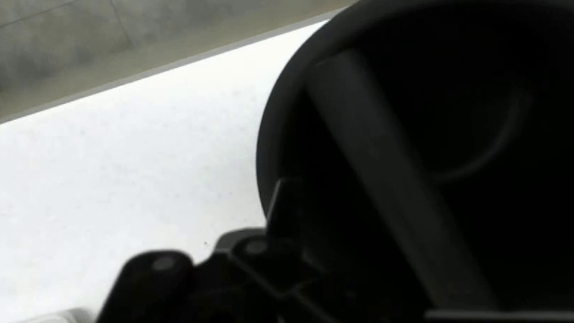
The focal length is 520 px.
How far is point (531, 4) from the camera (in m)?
0.160
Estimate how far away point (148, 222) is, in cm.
38.8
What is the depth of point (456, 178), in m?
0.349
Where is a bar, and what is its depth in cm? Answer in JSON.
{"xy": [398, 179], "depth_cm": 20.3}
